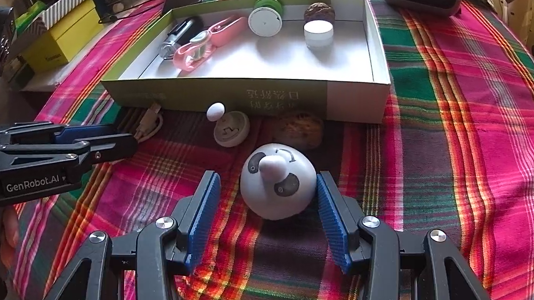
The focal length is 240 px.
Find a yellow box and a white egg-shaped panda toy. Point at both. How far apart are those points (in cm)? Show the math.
Yellow box: pixel (70, 33), depth ~ 36.3 cm
White egg-shaped panda toy: pixel (278, 177), depth ~ 11.2 cm
Gap in the image plane ~ 48.1 cm
Depth gap = 36.3 - 11.2 = 25.1 cm
Distance = sqrt(gap in the image plane**2 + depth gap**2) = sqrt(48.1**2 + 25.1**2) = 54.3 cm
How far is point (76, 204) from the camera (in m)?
0.14
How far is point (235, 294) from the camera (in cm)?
9.4
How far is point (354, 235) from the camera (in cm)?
7.0
